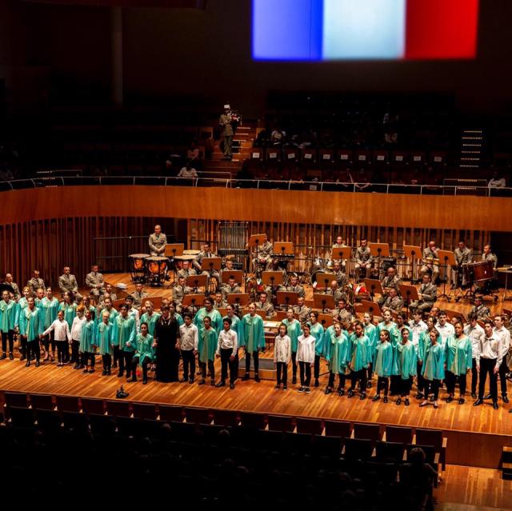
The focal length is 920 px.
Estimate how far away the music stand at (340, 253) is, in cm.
1670.3
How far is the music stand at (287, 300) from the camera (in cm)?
1475.0
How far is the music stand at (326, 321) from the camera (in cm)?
1385.9
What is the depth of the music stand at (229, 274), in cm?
1617.2
